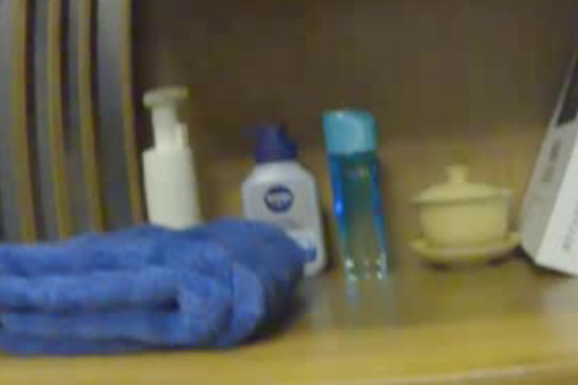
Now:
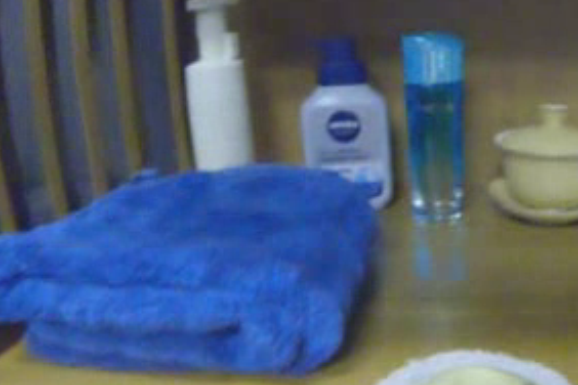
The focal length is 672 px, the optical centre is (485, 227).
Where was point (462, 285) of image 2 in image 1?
[386, 314]
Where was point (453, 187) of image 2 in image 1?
[379, 247]
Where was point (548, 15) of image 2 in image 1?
[449, 97]
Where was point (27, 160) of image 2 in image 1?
[9, 203]
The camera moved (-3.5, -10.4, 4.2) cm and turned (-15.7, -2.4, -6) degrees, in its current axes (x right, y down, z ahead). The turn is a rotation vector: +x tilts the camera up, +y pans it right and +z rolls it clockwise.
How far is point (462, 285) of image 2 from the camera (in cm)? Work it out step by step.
Same point in image 1: (386, 314)
Lens distortion: too large to triangulate
Depth ≈ 36.5 cm
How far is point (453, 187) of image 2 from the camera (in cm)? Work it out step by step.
Same point in image 1: (379, 247)
Lens distortion: too large to triangulate
Depth ≈ 46.8 cm
